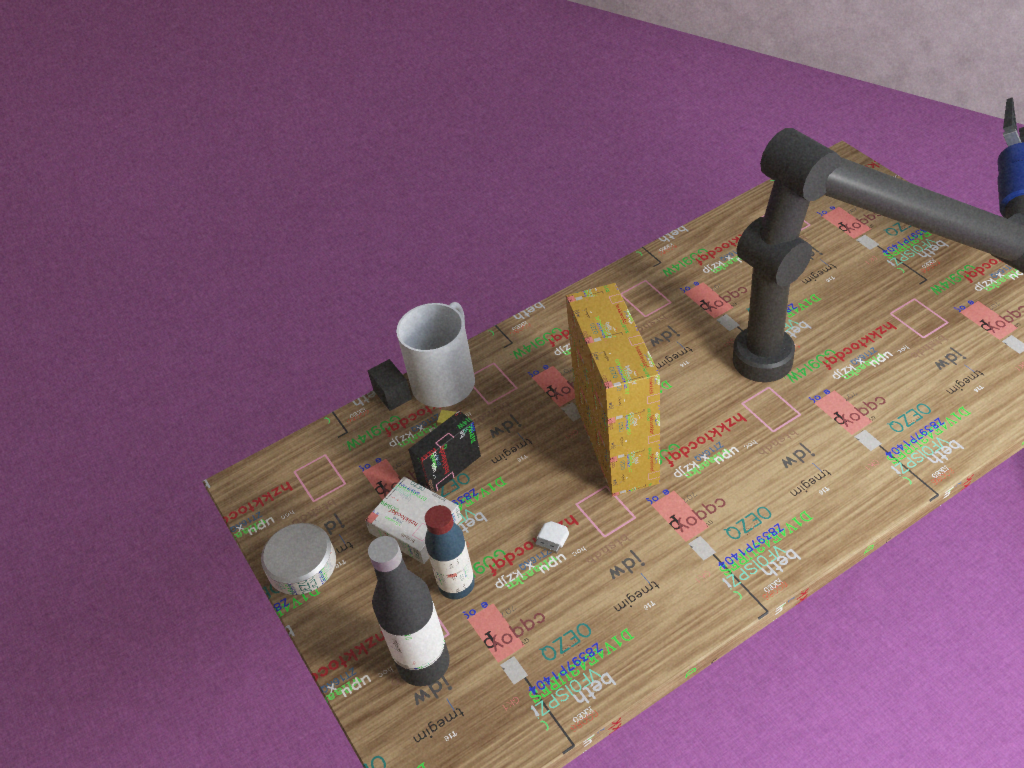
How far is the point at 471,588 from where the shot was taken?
1251 mm

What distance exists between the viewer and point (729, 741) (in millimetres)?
1926

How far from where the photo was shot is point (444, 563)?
3.903 ft

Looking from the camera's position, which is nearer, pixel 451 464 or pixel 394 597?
pixel 394 597

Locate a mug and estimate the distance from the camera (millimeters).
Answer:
[441, 366], 1390 millimeters

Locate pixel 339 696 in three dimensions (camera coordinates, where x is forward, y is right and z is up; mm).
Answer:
(1182, -191, -346)

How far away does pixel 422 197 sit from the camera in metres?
3.07

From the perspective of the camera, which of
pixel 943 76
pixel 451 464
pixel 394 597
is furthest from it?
pixel 943 76

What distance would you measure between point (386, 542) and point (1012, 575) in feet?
5.04

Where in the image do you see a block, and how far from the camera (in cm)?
[389, 384], 143.1 cm

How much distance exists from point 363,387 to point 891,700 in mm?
1364

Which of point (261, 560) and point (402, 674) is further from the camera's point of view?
point (261, 560)

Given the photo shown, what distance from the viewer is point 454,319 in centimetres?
142.9

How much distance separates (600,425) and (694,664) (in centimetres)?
29.3

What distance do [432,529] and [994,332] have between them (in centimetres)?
81.7

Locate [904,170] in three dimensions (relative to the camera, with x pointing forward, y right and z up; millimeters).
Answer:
(2925, 1076, 585)

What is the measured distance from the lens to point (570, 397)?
143.6 cm

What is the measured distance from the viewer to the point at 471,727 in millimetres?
1142

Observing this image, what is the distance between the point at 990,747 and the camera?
1.87 m
